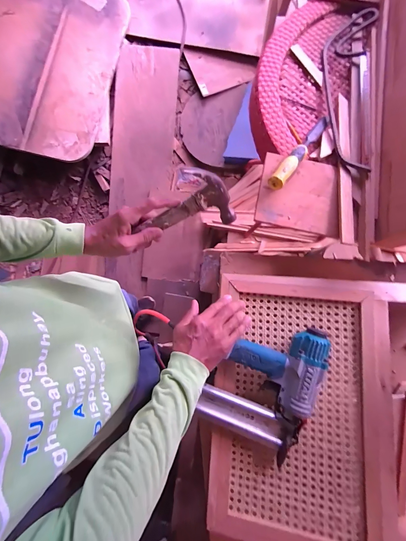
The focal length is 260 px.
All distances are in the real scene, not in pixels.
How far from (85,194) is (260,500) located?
1360 millimetres

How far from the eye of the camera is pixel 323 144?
0.532 metres

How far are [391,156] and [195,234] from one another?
0.958m

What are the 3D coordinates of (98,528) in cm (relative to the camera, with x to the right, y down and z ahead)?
(-11.0, 26.4, 29.0)

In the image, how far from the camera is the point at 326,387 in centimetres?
52.0

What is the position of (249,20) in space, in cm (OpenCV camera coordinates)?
(22.6, -123.1, 116.8)

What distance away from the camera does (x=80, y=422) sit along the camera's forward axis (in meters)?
0.347

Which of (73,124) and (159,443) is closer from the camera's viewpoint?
(159,443)

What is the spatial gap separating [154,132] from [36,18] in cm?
70.8

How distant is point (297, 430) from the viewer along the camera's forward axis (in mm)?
500

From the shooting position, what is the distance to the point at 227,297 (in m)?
0.547

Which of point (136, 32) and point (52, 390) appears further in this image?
point (136, 32)

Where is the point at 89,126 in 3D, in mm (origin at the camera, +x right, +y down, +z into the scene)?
(-527, -668, 1101)

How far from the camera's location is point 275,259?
0.604 meters

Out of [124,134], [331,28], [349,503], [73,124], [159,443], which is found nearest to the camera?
[159,443]

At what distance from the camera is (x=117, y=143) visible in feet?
4.141

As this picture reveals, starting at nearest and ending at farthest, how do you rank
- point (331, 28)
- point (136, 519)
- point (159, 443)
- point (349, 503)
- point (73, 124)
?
point (136, 519) < point (159, 443) < point (349, 503) < point (331, 28) < point (73, 124)

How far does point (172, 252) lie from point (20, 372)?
111.4 centimetres

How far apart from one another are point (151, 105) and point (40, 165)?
0.646 meters

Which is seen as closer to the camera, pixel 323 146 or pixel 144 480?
pixel 144 480

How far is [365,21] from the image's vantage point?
0.562 metres

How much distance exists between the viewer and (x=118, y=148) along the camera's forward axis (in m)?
1.261

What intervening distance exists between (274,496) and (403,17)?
94.0 cm
